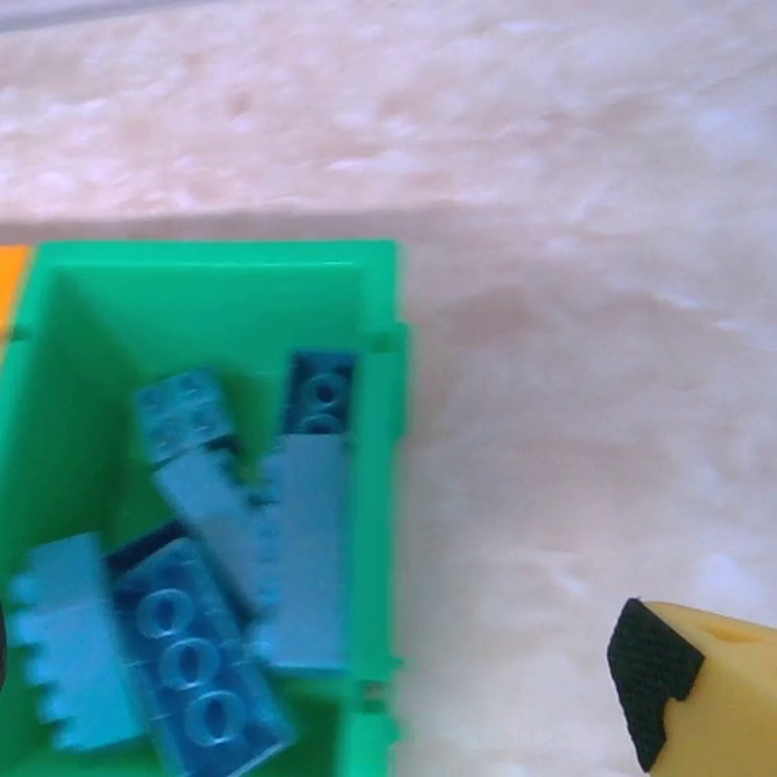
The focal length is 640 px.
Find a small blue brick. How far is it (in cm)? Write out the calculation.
Pixel: (298, 638)
Endpoints: (298, 671), (304, 435)
Span in the image = √((304 − 298)² + (671 − 435)²) = 236 px
Physical span ≈ 6.4 cm
Depth = focal length × physical span ÷ span in the image = 640 × 6.4 ÷ 236 = 17.4 cm
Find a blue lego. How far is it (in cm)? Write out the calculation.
Pixel: (220, 721)
Endpoints: (145, 690), (240, 641)
Span in the image = √((240 − 145)² + (690 − 641)²) = 107 px
Physical span ≈ 3.0 cm
Depth = focal length × physical span ÷ span in the image = 640 × 3.0 ÷ 107 = 17.9 cm
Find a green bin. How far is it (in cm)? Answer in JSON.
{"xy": [112, 316], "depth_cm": 22.7}
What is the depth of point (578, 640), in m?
0.21
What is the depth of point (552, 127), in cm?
29.6
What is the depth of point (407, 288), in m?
0.27
